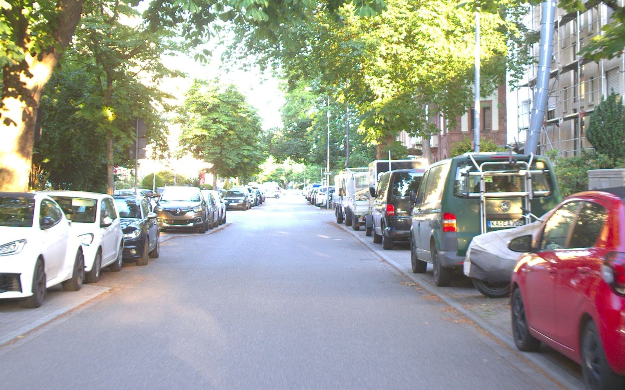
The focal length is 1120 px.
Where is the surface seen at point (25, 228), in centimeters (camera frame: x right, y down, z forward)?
(-360, 48, 1412)

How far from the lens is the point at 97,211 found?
20097mm

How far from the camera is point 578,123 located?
47.4m

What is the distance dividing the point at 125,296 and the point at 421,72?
2679cm

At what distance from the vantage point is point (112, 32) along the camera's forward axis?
30.7 m

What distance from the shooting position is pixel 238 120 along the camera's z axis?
7811 cm

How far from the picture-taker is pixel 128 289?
1702 cm

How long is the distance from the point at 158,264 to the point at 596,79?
1057 inches

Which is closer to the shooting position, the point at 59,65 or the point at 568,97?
the point at 59,65

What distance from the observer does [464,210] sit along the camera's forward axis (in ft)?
52.5

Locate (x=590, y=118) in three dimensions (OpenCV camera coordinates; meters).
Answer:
(10.35, -2.66, 41.26)

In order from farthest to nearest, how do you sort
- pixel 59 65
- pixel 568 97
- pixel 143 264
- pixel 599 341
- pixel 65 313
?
1. pixel 568 97
2. pixel 143 264
3. pixel 59 65
4. pixel 65 313
5. pixel 599 341

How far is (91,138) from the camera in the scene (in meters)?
37.2

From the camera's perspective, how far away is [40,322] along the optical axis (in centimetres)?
1244

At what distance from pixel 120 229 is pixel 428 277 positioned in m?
5.41

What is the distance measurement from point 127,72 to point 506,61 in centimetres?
1579

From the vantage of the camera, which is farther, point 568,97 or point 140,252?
point 568,97

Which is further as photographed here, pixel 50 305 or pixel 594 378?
pixel 50 305

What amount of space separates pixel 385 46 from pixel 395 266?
673 inches

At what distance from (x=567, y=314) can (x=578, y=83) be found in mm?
40375

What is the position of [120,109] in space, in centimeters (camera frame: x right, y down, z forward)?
(-568, -244, 3340)

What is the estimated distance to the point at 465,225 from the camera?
15967 mm

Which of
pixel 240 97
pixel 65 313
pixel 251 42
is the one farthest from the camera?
pixel 240 97
